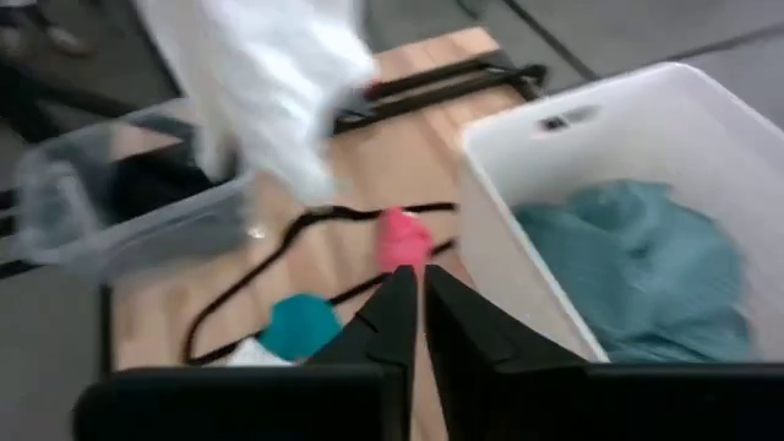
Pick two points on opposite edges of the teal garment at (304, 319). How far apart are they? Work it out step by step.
Physical span ≈ 9.0 cm
Opposite edges: (269, 351), (327, 301)
Span in the image = √((327 - 269)² + (351 - 301)²) = 77 px
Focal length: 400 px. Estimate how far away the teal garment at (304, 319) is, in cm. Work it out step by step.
Depth = focal length · physical span / span in the image = 400 · 9.0 / 77 = 46.8 cm
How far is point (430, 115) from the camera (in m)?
0.71
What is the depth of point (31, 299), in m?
0.54
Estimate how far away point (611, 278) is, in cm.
33.2
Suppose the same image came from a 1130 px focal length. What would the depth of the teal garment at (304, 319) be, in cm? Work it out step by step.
Depth = focal length · physical span / span in the image = 1130 · 9.0 / 77 = 132.1 cm
